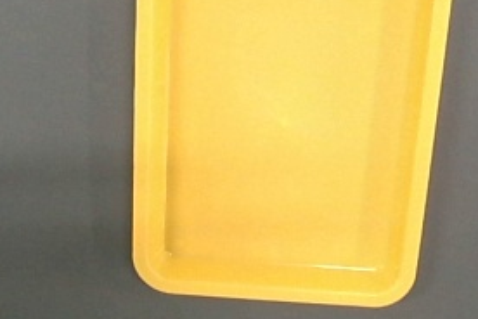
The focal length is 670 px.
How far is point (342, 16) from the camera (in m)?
0.599
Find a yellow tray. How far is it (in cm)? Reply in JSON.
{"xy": [290, 52], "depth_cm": 60.7}
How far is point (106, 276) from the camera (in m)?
0.665
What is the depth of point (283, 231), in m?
0.649
